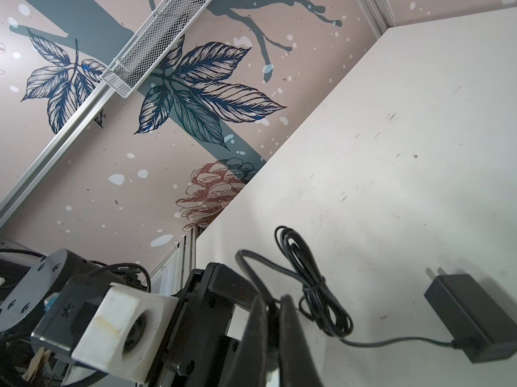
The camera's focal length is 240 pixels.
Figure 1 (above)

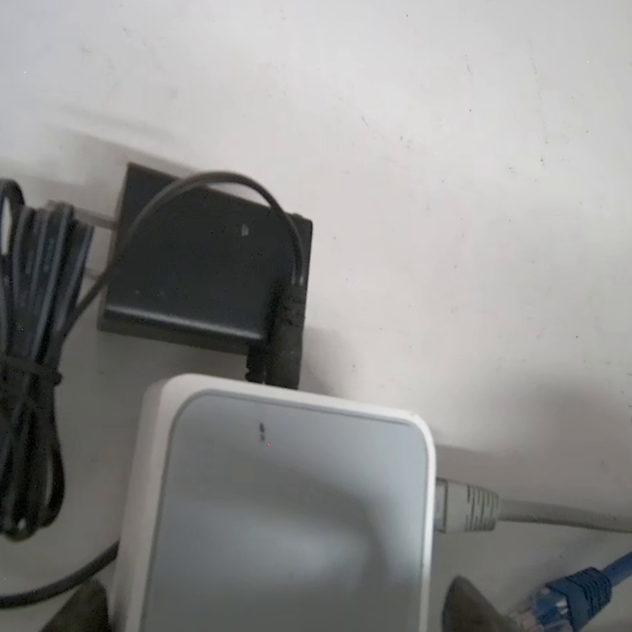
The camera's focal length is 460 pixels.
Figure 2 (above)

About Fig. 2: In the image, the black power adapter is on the left.
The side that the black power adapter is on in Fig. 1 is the right.
